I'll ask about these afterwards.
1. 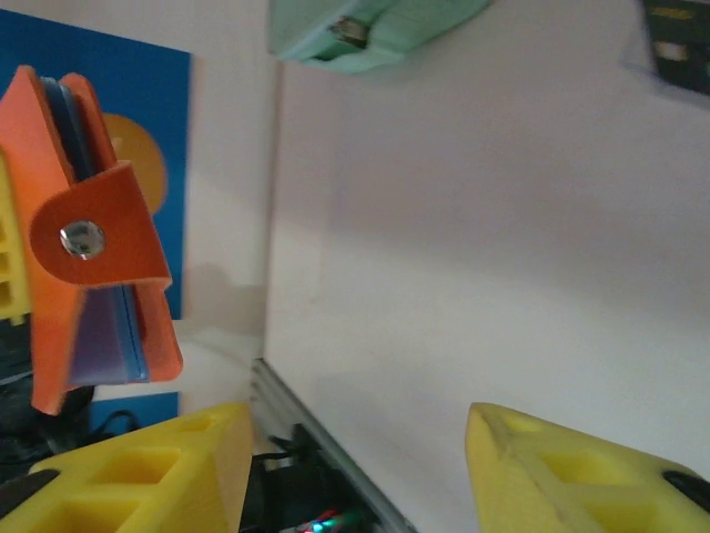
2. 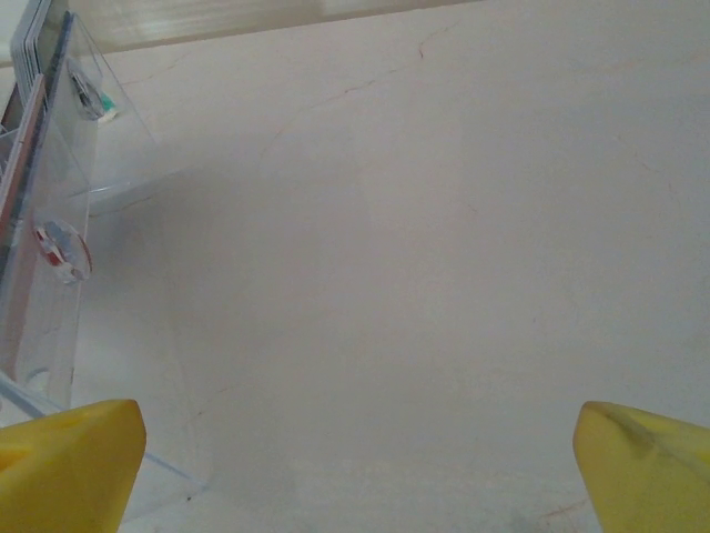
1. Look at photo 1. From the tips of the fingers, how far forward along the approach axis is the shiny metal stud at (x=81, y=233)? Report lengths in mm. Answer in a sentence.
Along the tool axis, the shiny metal stud at (x=81, y=233) sits beyond the tool tip by 38 millimetres.
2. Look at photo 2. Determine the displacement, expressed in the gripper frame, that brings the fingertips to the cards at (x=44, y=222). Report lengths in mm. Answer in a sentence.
Seen from the gripper's frame, the fingertips reach the cards at (x=44, y=222) by moving 106 millimetres to the left, 20 millimetres up and 66 millimetres forward.
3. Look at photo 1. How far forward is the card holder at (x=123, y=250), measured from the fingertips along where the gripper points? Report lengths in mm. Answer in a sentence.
Measured along the approach axis, the fingertips are short of the card holder at (x=123, y=250) by 41 millimetres.
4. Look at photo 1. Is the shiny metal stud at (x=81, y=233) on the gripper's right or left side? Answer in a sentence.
Horizontally, the shiny metal stud at (x=81, y=233) is offset from the gripper to the left.
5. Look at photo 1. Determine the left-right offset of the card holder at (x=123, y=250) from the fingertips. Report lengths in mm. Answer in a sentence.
The left-right offset of the card holder at (x=123, y=250) with respect to the end effector is 66 millimetres to the left.
